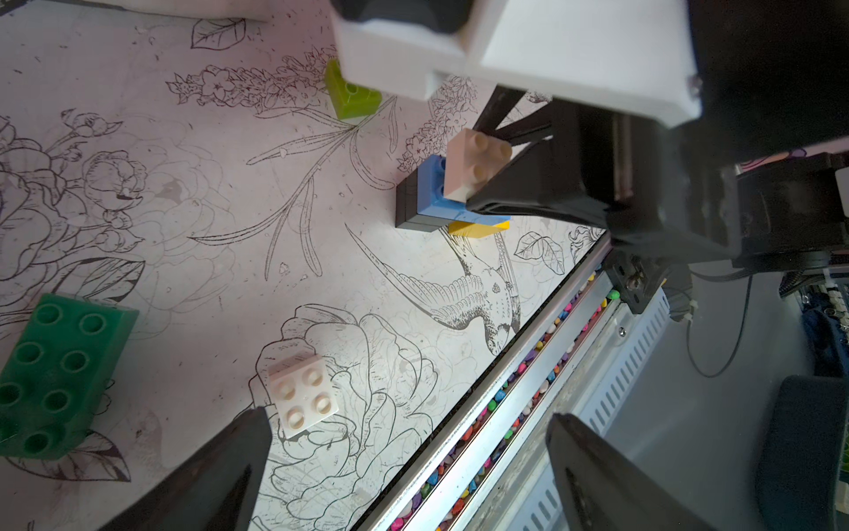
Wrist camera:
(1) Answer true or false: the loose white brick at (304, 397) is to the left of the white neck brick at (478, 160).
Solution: True
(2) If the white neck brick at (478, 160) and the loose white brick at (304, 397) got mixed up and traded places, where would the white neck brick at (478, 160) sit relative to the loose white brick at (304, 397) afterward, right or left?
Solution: Left
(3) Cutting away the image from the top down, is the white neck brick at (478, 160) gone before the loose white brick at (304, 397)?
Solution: Yes
